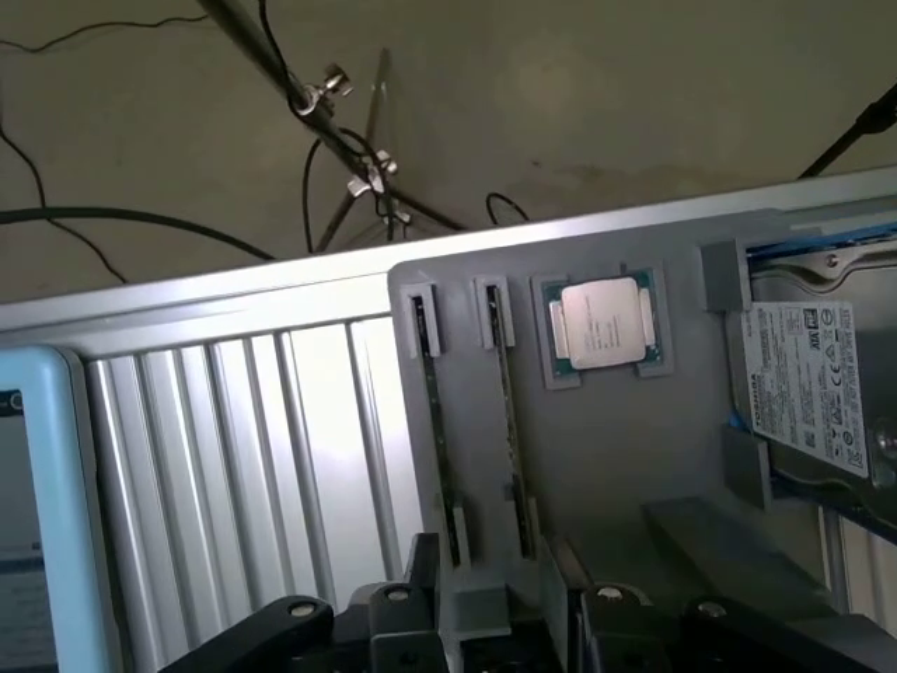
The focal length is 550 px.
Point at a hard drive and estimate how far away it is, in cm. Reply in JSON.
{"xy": [820, 393], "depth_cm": 20.6}
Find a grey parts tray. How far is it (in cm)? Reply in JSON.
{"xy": [631, 463], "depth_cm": 28.8}
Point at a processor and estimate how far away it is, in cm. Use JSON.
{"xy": [606, 325], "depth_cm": 27.1}
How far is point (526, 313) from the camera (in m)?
0.28
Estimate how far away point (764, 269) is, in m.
0.24
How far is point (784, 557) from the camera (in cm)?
28.8
